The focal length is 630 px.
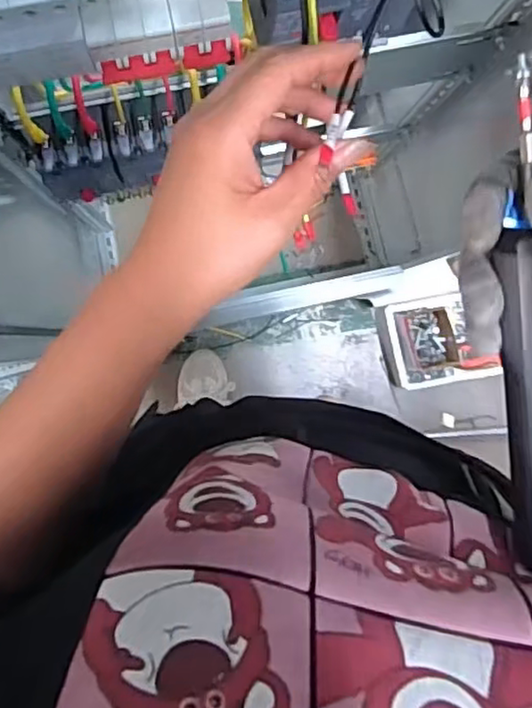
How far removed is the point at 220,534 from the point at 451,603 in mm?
76

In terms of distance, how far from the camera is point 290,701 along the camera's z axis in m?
0.194

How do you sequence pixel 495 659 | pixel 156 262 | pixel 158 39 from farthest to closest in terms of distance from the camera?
1. pixel 158 39
2. pixel 156 262
3. pixel 495 659

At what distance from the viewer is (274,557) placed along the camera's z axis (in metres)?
0.227

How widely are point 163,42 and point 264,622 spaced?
312mm

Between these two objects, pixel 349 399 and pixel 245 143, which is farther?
pixel 349 399

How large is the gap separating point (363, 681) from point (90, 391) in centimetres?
16.4

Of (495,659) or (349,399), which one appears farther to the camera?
(349,399)

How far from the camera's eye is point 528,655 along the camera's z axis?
21.9cm

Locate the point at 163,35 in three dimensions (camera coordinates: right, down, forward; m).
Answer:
(-0.063, -0.195, 0.348)

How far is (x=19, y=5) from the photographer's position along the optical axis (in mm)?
311

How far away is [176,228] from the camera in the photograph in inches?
10.93

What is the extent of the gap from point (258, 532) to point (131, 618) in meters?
0.052

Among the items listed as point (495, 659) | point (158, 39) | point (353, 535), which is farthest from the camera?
point (158, 39)

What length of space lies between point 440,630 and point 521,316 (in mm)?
125

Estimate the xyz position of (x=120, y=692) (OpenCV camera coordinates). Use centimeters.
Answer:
(-3.9, 8.4, 18.7)

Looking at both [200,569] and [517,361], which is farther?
[517,361]

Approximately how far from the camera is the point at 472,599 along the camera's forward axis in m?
0.232

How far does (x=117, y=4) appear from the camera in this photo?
33.8cm

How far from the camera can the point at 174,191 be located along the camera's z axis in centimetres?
27.2

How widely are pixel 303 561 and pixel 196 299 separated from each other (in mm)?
119

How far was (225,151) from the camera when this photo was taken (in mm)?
259

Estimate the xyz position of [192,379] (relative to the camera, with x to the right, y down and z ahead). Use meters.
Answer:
(-0.152, 0.034, 1.286)
